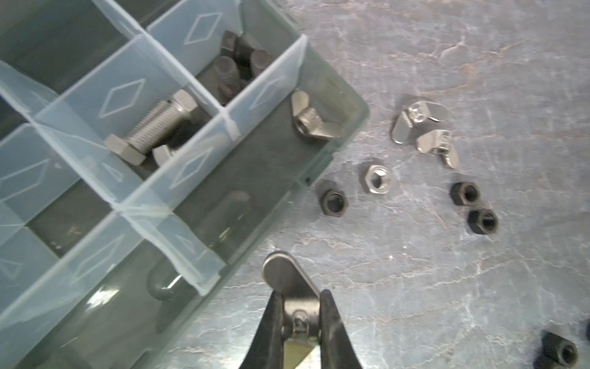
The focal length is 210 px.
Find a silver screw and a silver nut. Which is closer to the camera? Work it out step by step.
Silver screw: at (160, 121), depth ≈ 14.8 cm
Silver nut: at (378, 177), depth ≈ 18.0 cm
Compare the depths: 14.8 < 18.0
Answer: silver screw
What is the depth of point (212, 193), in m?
0.167
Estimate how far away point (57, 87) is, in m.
0.159
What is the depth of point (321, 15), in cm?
20.5
